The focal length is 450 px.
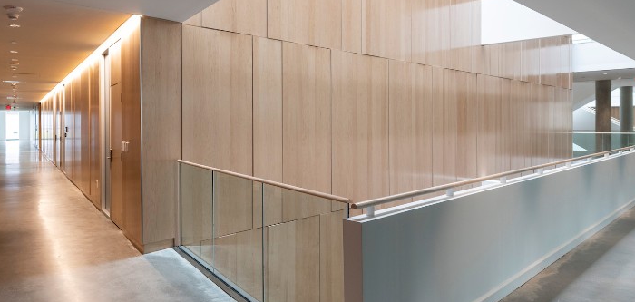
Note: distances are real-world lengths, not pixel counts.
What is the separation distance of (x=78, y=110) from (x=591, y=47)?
16248 mm

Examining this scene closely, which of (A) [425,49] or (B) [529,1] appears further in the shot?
(A) [425,49]

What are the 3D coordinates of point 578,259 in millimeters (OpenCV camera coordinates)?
(2802, 1206, 5857)

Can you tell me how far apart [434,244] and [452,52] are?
9235 mm

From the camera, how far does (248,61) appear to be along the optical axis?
6.27 m

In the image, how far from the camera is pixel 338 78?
7.89m

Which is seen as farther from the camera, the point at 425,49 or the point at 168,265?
the point at 425,49

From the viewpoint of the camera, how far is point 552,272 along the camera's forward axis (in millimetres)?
5305

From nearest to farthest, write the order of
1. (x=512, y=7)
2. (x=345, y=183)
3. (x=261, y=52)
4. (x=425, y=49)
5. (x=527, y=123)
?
(x=261, y=52), (x=345, y=183), (x=425, y=49), (x=512, y=7), (x=527, y=123)

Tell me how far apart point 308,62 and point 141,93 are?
9.65ft

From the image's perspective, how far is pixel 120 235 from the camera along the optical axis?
5952 mm

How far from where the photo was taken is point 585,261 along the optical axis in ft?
19.0

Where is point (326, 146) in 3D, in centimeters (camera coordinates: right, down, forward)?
(6, -8, 760)

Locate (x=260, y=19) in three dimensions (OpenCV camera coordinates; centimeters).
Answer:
(-86, -190, 643)

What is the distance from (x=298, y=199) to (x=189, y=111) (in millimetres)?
2848

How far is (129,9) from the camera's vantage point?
4.78 meters

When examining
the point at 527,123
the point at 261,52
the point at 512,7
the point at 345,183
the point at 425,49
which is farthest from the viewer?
the point at 527,123

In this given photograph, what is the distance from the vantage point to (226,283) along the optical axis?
4229 millimetres

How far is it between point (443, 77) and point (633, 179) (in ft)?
12.9

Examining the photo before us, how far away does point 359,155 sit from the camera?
8.39 metres

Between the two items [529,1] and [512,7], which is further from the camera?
[512,7]

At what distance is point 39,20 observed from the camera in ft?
16.2

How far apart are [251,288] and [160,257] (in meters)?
1.81
